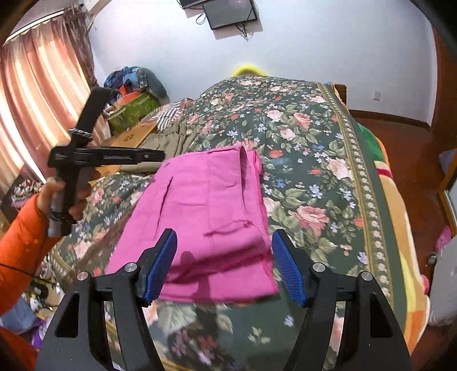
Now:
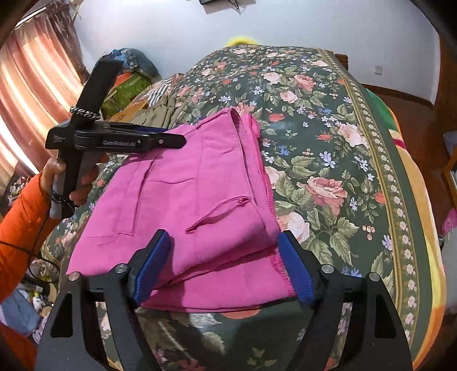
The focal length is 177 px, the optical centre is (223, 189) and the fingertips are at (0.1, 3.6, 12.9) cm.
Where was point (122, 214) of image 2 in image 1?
[146, 229]
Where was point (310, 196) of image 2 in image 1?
[298, 221]
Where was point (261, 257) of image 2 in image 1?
[256, 265]
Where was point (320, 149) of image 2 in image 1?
[310, 182]
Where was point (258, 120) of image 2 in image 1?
[261, 155]
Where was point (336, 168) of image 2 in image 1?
[322, 198]
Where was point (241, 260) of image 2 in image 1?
[241, 266]
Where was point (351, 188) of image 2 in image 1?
[333, 214]
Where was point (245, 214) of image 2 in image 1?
[245, 233]
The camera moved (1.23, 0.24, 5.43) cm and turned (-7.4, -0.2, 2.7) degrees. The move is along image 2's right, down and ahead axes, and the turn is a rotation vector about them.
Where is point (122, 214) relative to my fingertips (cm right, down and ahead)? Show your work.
Same point in image 1: (146, 229)
Lens distortion: too large to triangulate
Depth ≈ 13.5 cm
Right of the camera ≈ -8.8 cm
Down from the camera ≈ 2.2 cm
Offset = (right, down, depth) - fingertips = (-8.8, 2.2, 13.5) - (0.1, 3.6, 12.9) = (-8.9, -1.4, 0.6) cm
Between the fingers? no
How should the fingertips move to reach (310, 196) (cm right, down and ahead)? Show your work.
Same point in image 1: (298, 221)
Lens distortion: too large to triangulate
Depth ≈ 16.0 cm
Right of the camera ≈ 8.6 cm
Down from the camera ≈ 0.7 cm
Offset = (right, down, depth) - fingertips = (8.6, 0.7, 16.0) - (0.1, 3.6, 12.9) = (8.5, -2.9, 3.1) cm
Between the fingers? no
